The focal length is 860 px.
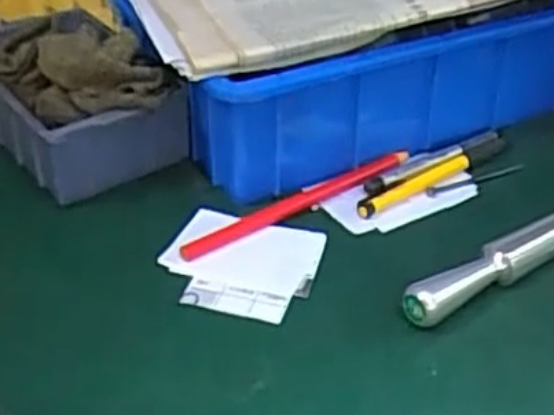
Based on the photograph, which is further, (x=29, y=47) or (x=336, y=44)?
(x=29, y=47)

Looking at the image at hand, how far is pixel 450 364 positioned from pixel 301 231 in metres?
0.12

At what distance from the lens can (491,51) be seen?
53.0 centimetres

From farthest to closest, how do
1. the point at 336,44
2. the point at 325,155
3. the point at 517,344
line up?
the point at 325,155, the point at 336,44, the point at 517,344

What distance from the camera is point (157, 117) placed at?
1.653ft

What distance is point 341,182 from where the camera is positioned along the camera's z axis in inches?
20.37

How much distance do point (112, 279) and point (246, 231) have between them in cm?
7.8

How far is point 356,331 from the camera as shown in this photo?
430mm

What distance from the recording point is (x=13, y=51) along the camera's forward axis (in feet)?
1.83

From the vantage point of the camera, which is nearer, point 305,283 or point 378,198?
point 305,283

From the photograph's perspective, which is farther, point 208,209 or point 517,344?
point 208,209

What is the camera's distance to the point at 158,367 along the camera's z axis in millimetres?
411

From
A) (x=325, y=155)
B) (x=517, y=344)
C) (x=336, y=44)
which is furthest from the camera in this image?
(x=325, y=155)

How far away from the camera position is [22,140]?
0.52m

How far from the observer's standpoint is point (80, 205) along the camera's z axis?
514 mm

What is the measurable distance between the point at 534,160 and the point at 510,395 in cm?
20.3

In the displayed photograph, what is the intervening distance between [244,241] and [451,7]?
17.6cm

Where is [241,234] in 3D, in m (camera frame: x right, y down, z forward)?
(-0.020, 0.015, 0.485)

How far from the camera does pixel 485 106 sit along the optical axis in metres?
0.57

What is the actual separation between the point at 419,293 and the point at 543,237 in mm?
91

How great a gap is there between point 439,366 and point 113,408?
15.3 cm

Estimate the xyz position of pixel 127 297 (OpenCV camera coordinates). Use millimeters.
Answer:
(-78, 47, 458)

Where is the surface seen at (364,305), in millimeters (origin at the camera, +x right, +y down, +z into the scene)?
(46, 51, 448)
